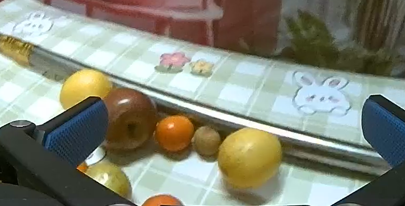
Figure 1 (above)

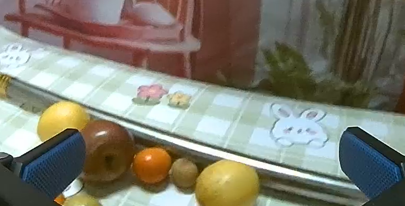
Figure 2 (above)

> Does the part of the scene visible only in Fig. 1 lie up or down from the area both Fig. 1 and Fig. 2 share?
down
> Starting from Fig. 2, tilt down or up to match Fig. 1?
down
